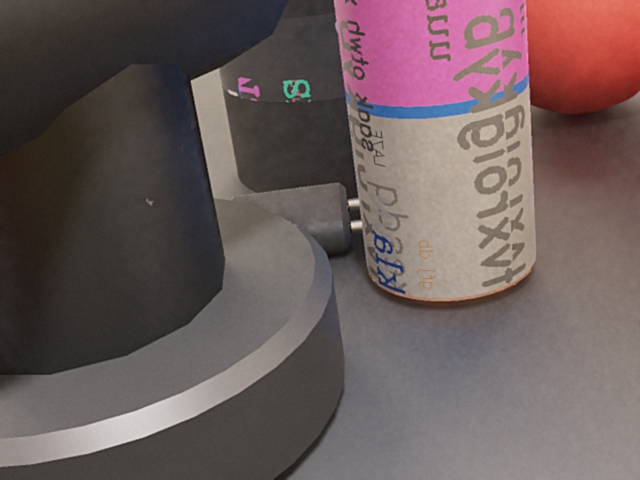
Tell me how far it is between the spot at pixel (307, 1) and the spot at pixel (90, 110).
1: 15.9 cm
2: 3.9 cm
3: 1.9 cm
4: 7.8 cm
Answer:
1
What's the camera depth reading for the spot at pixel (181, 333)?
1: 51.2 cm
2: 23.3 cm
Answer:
2
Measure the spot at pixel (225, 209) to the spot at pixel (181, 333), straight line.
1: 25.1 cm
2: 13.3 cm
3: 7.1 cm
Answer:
3
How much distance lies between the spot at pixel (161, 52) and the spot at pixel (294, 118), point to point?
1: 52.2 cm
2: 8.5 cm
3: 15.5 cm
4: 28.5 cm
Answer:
3
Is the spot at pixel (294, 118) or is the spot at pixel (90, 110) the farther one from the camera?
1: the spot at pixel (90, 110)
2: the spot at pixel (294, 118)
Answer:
2
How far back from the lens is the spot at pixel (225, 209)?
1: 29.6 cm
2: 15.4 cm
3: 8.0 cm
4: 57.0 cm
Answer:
1
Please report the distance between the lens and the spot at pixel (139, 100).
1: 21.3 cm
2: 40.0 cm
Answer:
1
